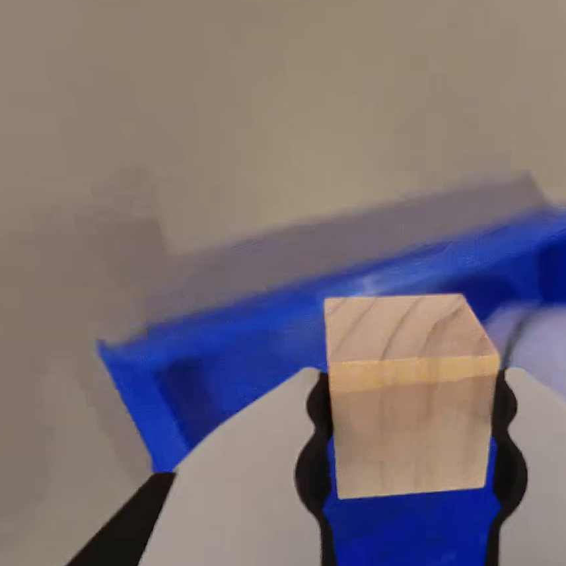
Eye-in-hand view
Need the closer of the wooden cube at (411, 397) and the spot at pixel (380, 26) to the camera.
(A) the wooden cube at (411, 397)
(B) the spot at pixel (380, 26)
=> A
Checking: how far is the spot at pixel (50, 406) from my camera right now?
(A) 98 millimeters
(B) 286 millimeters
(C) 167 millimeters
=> B
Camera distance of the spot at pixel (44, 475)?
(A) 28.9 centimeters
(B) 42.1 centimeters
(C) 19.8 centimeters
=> A
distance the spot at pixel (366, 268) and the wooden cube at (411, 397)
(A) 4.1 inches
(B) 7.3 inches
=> B
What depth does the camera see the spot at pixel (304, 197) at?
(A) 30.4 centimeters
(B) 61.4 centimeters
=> A
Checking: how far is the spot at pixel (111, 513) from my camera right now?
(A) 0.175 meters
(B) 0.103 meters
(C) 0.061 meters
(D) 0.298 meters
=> D
